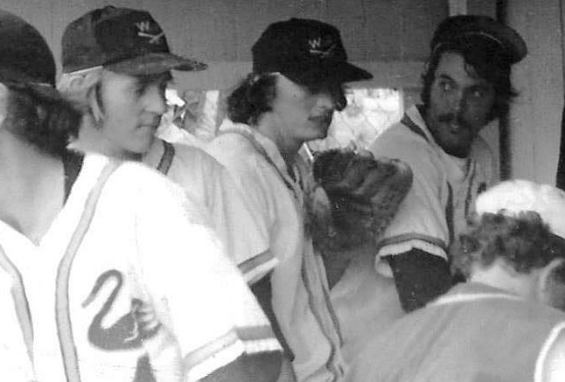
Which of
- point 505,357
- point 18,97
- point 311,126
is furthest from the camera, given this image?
point 311,126

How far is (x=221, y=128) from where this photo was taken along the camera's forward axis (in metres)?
1.44

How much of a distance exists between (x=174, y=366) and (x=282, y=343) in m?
0.24

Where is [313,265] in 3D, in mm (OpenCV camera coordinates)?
(46, 110, 1393)

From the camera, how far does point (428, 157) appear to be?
1484mm

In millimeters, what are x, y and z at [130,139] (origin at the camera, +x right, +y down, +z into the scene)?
(-197, -67, 1227)

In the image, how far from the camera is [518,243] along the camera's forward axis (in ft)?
3.49

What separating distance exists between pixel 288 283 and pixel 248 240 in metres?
0.10

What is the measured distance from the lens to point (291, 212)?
4.47ft

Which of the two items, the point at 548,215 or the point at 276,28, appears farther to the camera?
the point at 276,28

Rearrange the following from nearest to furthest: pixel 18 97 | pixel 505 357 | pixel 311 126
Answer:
pixel 505 357 < pixel 18 97 < pixel 311 126

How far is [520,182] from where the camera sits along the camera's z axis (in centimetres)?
114

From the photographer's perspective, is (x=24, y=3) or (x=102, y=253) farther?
(x=24, y=3)

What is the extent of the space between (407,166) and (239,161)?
0.87 ft

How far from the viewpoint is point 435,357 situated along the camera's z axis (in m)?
1.01

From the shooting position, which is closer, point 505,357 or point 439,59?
point 505,357

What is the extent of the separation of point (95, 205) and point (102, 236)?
0.12 feet

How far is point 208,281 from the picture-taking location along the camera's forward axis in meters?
1.10

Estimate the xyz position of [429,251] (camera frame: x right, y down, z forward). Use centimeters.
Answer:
(22, 9, 137)

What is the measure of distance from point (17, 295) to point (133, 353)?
0.16 metres

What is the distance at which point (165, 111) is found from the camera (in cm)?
131

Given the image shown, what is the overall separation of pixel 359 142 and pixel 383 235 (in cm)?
18

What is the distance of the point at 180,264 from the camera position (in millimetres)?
1099
